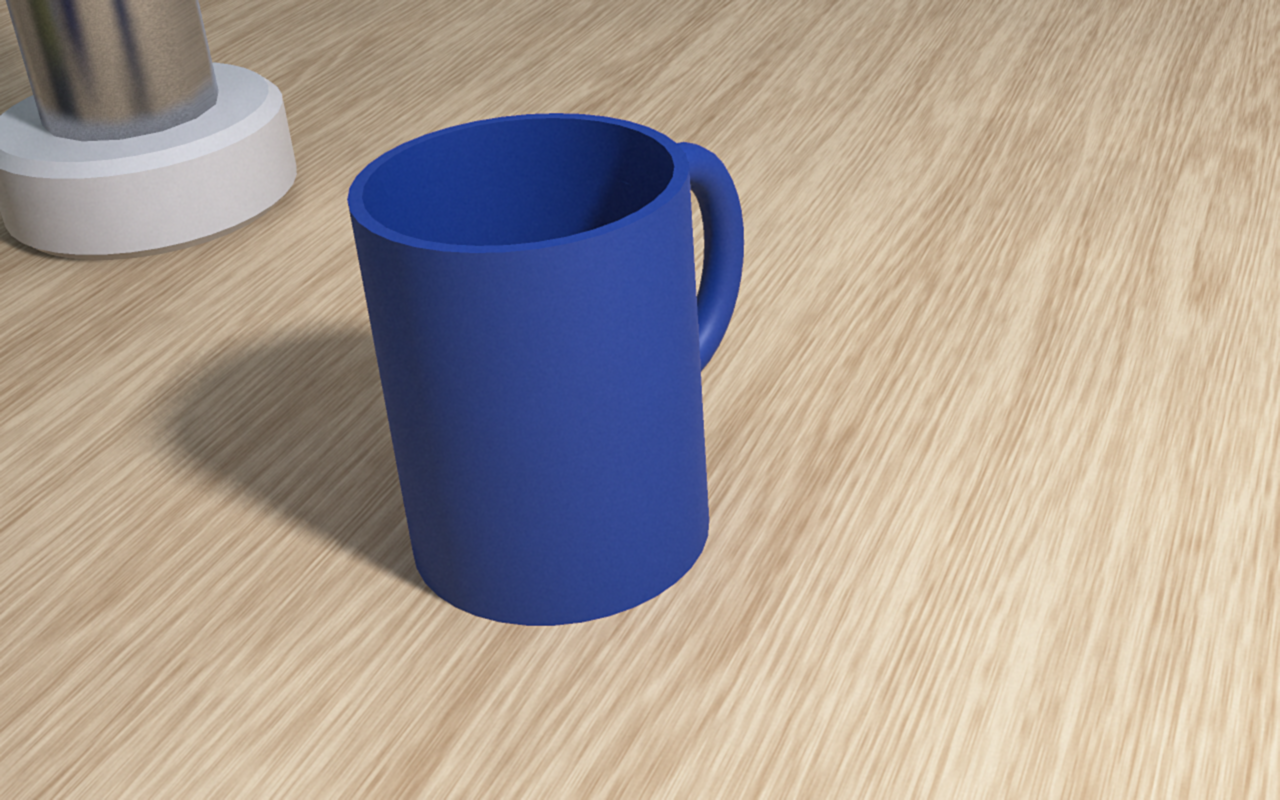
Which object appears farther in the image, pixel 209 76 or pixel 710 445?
pixel 209 76

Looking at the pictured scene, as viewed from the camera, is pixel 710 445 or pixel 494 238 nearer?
pixel 494 238

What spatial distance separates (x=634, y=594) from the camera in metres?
0.332

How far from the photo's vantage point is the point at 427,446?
31.6cm

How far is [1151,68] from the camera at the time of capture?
1.929ft

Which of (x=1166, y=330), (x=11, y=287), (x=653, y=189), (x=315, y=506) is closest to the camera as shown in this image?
(x=653, y=189)

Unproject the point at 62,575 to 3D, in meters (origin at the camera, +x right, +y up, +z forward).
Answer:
(-0.136, -0.041, 0.359)

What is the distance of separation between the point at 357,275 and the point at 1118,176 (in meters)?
0.252

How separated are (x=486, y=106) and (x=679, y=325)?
0.315 metres

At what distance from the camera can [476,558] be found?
0.326 metres

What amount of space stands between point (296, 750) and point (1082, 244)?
28.6 centimetres

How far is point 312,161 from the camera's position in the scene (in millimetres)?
567

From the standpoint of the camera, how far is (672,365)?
0.315 m

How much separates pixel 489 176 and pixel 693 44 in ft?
1.065

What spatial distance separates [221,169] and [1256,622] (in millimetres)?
347

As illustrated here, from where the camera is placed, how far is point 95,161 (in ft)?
1.600

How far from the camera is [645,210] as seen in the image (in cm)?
29.5

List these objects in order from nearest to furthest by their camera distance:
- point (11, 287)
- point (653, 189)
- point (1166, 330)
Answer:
point (653, 189) → point (1166, 330) → point (11, 287)

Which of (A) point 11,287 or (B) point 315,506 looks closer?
(B) point 315,506

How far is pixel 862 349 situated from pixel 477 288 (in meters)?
0.163

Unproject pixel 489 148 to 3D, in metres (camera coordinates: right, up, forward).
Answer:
(-0.034, 0.056, 0.343)

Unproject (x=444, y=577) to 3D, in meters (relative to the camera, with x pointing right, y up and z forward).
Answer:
(-0.043, -0.039, 0.336)

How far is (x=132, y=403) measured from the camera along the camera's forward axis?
425 mm
